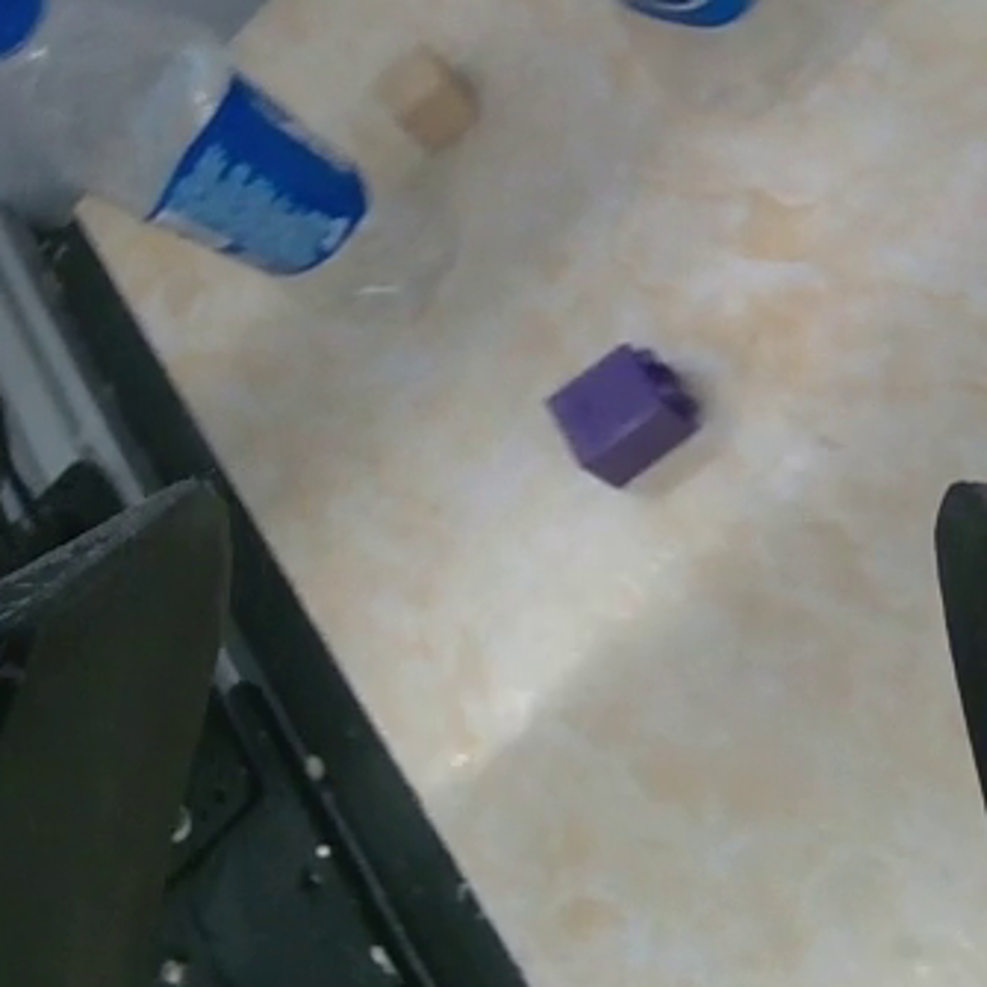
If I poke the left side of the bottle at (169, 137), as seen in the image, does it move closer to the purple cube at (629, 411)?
yes
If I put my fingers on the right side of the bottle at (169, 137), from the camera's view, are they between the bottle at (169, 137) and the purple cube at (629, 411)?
yes
